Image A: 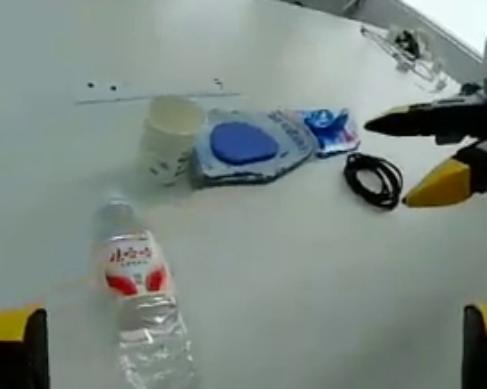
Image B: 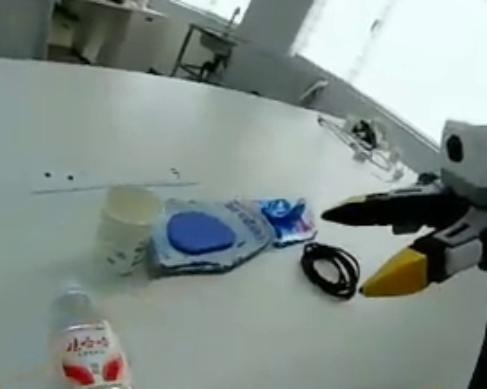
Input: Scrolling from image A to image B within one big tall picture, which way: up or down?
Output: Up.
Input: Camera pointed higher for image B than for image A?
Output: Yes.
